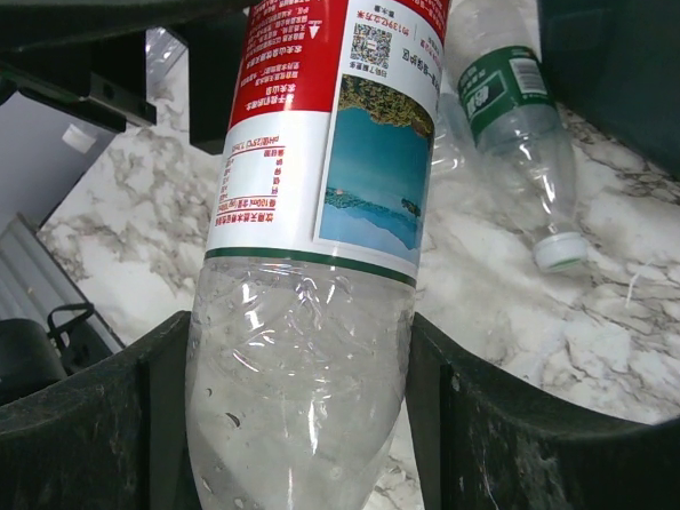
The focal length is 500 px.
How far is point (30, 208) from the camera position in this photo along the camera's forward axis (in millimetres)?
603

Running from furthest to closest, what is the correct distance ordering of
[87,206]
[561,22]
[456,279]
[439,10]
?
[87,206]
[456,279]
[561,22]
[439,10]

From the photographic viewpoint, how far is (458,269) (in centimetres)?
39.4

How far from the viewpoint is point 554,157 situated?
0.345m

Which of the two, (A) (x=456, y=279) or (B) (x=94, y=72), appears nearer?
(B) (x=94, y=72)

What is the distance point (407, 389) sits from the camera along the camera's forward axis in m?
0.132

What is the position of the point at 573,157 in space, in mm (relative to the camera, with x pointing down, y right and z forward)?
(-69, 164, 356)

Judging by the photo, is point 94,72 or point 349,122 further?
point 94,72

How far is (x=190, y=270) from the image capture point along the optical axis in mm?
482

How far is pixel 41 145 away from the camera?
0.569 metres

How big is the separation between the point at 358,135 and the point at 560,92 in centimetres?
33.5

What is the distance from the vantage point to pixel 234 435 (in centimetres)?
11.2

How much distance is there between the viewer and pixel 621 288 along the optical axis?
0.351 meters

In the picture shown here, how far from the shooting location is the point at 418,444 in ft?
0.406

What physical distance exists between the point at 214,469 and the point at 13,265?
1.926 ft

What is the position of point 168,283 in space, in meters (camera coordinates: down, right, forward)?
(0.028, -0.171, 0.486)

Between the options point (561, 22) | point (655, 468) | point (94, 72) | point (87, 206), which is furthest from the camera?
point (87, 206)

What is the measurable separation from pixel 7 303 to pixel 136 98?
1.580ft

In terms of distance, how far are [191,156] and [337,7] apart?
1.451 ft

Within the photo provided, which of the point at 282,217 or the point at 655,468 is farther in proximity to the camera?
the point at 282,217

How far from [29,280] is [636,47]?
611 millimetres

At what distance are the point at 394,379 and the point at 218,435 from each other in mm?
44

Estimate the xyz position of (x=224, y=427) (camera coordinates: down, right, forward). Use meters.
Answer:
(0.040, -0.027, 0.113)
